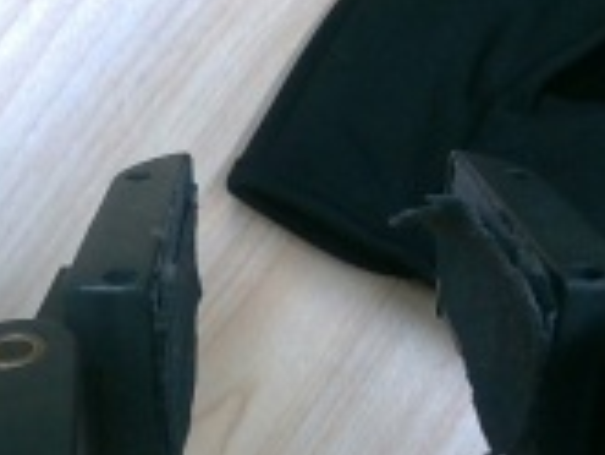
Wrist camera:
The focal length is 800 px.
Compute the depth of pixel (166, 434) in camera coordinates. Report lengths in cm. 8.5 centimeters
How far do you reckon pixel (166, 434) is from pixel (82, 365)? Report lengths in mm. 12 millimeters
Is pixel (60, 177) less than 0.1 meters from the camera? No
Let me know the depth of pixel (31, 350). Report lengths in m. 0.076 meters
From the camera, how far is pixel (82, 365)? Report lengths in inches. 3.2 inches
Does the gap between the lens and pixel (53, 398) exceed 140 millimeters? No
